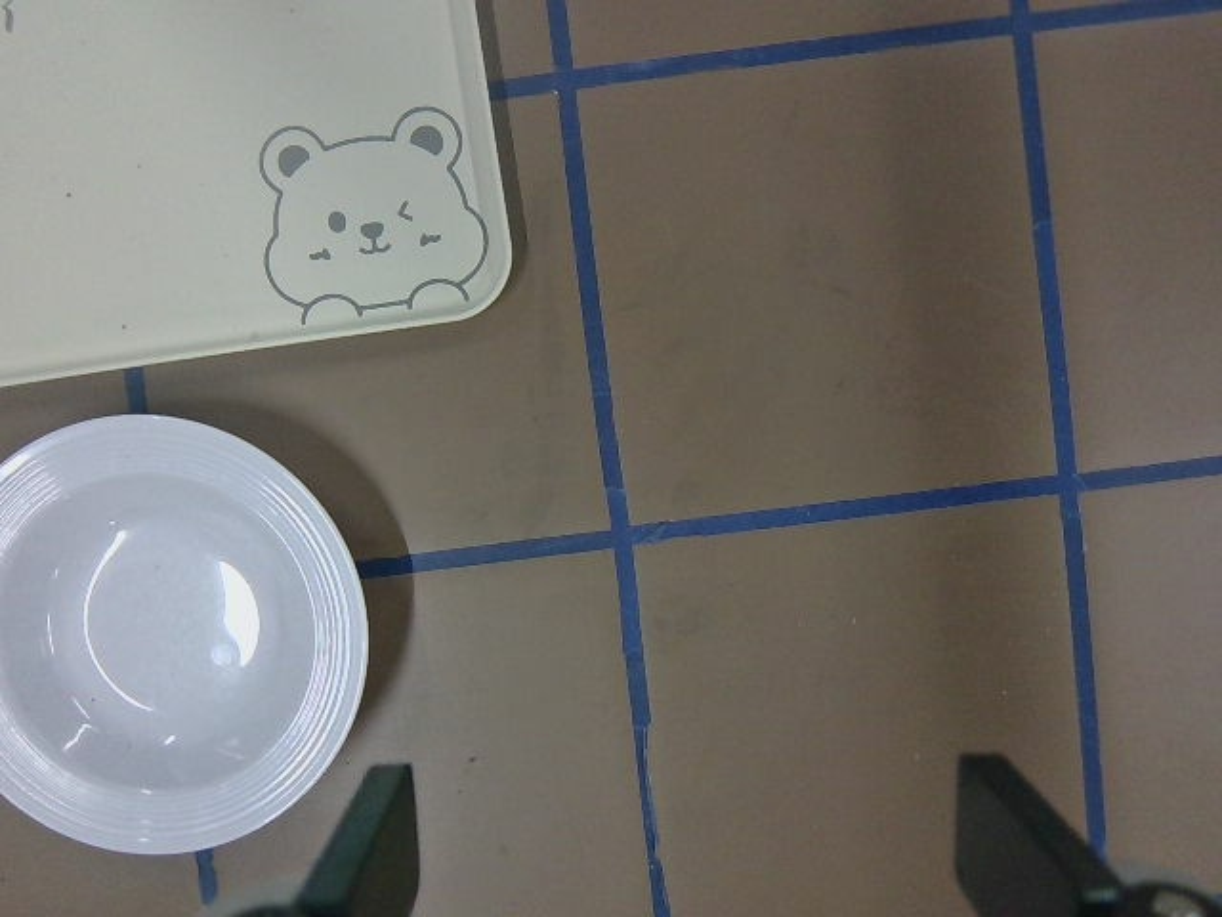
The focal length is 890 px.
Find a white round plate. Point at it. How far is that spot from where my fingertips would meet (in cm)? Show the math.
Where the fingertips would meet: pixel (680, 778), depth ≈ 16.0 cm
White round plate: pixel (163, 633), depth ≈ 47.3 cm
Ahead = object depth - fingertip depth = 47.3 - 16.0 = 31.3 cm
Right of the fingertips ≈ -25.3 cm
Down from the fingertips ≈ 3.6 cm
Distance = √(ahead² + right² + down²) = √(31.3² + (-25.3)² + 3.6²) = 40.4 cm
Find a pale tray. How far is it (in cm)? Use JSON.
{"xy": [193, 155], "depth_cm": 45.9}
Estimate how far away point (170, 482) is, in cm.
44.9
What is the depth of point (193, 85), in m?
0.456
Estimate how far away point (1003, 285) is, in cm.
46.3
